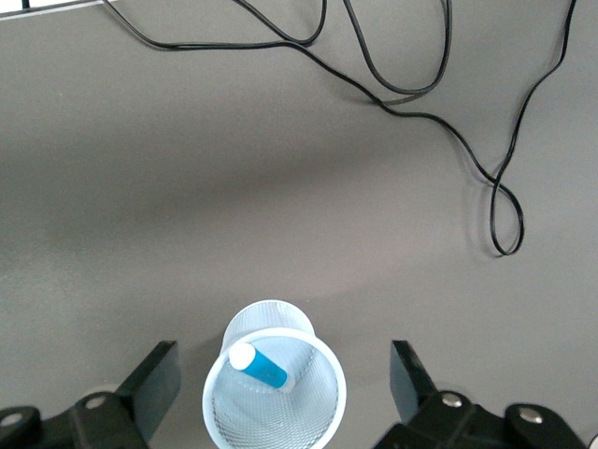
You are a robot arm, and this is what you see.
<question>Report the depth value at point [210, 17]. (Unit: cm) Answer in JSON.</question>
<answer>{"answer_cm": 31.9}</answer>
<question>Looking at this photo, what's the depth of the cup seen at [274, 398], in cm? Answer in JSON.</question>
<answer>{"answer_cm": 29.7}</answer>
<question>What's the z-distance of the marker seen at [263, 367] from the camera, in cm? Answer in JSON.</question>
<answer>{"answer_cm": 21.9}</answer>
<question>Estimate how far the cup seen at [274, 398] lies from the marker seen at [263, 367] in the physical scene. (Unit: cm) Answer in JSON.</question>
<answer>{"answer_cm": 9.6}</answer>
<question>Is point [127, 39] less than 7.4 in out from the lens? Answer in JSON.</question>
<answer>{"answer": false}</answer>
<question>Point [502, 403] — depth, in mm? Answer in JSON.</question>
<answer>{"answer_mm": 363}</answer>
